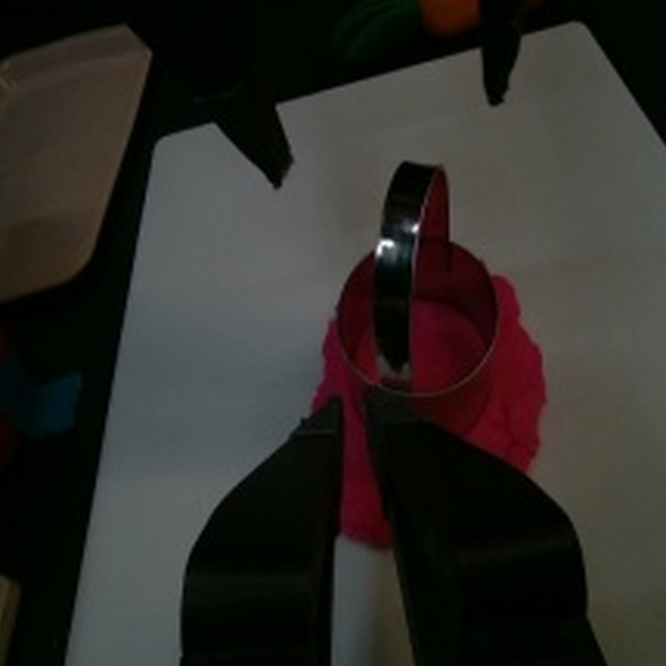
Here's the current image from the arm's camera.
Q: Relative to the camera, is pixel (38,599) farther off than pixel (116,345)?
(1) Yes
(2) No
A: (2) No
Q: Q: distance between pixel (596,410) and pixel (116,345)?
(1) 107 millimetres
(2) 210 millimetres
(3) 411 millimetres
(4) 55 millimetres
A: (2) 210 millimetres
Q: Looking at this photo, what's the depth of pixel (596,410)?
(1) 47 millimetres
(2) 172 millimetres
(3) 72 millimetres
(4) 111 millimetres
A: (2) 172 millimetres
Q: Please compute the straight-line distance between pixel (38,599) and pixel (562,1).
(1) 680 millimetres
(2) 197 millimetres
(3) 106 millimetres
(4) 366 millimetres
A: (4) 366 millimetres
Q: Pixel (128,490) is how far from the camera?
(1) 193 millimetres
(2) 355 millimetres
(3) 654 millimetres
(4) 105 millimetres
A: (1) 193 millimetres
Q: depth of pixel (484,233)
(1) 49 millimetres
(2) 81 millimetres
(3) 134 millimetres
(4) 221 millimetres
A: (4) 221 millimetres
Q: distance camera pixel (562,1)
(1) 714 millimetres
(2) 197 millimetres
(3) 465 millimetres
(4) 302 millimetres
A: (4) 302 millimetres
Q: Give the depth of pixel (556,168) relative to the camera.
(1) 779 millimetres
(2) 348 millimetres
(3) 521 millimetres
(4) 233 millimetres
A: (4) 233 millimetres
